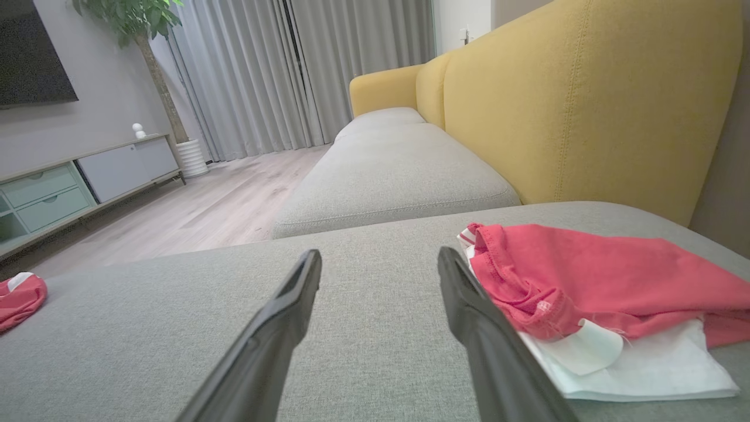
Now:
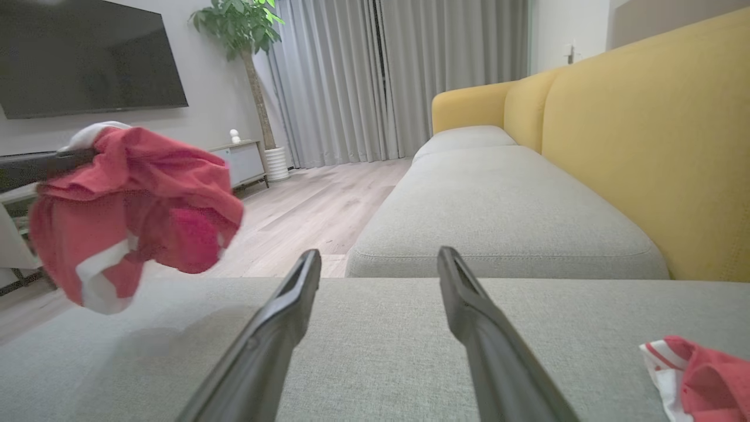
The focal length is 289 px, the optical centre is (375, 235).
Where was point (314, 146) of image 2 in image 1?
[233, 136]
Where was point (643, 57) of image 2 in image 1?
[500, 39]
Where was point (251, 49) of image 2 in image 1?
[146, 34]
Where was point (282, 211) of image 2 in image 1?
[205, 206]
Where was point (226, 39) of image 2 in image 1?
[115, 23]
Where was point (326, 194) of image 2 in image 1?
[251, 185]
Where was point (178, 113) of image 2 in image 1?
[67, 109]
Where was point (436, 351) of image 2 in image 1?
[329, 267]
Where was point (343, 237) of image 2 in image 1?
[272, 223]
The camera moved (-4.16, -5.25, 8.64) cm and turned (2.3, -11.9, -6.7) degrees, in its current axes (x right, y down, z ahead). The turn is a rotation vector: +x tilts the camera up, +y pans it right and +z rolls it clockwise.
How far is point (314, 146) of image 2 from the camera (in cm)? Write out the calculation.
Same point in image 1: (233, 136)
Lens distortion: small
Without the rotation = (233, 136) rotated by (-2.3, 11.9, 6.7) degrees = (313, 144)
Parallax in y = 144 - 146 = -2 px, too small to triangulate
Depth ≈ 383.3 cm
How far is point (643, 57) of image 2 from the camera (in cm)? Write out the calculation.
Same point in image 1: (500, 39)
Lens distortion: too large to triangulate
Depth ≈ 57.7 cm
